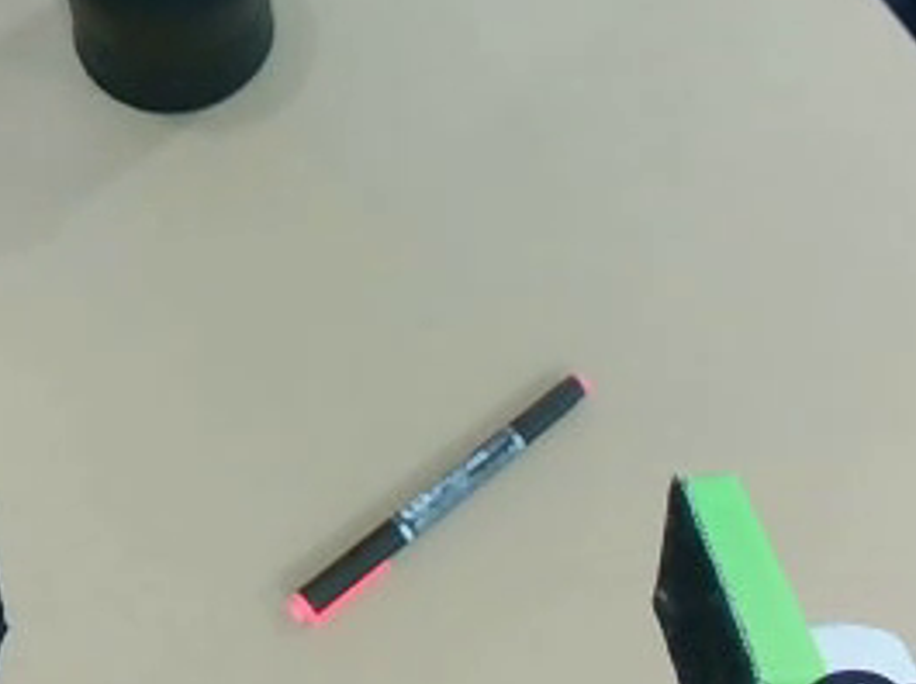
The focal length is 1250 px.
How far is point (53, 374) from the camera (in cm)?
45.1
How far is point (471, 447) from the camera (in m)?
0.446
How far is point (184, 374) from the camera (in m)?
0.453
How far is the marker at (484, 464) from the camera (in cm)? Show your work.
Physical span: about 13.6 cm
Edges: (295, 620), (587, 381)
Span in pixels = sqrt((587 - 295)^2 + (620 - 381)^2) = 377 px
Distance from the camera = focal length * physical span / span in pixels = 1250 * 13.6 / 377 = 45.1 cm
